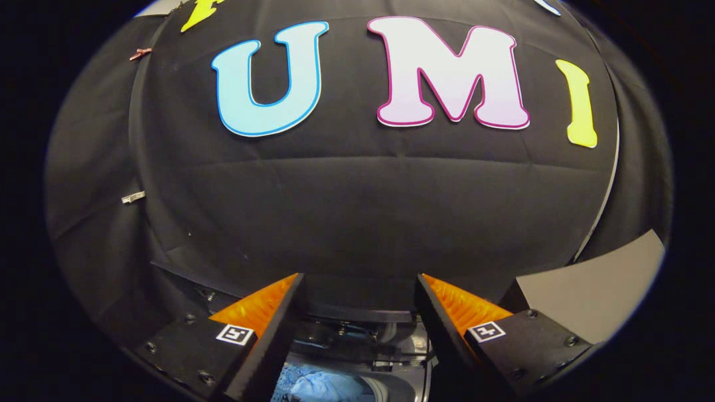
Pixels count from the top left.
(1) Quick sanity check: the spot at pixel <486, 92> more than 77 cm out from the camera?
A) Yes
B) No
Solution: B)
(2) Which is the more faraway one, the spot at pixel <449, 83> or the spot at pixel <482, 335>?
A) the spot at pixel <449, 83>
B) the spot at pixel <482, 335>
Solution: A)
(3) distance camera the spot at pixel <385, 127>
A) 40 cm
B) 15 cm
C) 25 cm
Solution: A)
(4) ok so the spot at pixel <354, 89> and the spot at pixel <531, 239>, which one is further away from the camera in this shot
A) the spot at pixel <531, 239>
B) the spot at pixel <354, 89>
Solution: A)
